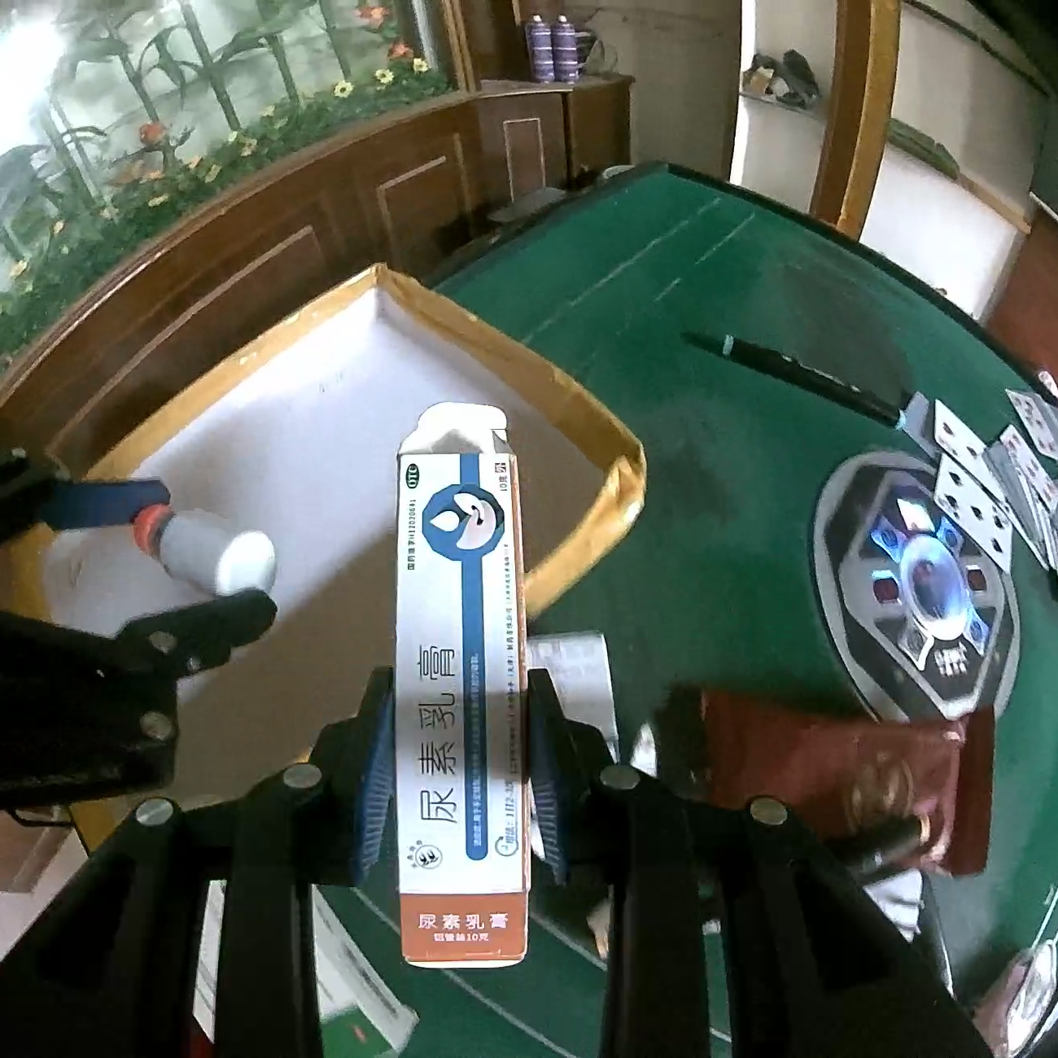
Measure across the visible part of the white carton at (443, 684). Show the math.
Physical span ≈ 2.9 cm
Edge pixels: (395, 686), (523, 683)
Apparent span = √((523 - 395)² + (686 - 683)²) = 128 px
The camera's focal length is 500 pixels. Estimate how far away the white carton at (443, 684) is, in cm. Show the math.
Distance = focal length × physical span / apparent span = 500 × 2.9 / 128 = 11.3 cm
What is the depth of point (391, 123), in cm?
79.5
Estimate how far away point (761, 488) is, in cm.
24.2
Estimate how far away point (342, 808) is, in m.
0.07
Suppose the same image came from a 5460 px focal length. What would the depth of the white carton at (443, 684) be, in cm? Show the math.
Distance = focal length × physical span / apparent span = 5460 × 2.9 / 128 = 123.7 cm
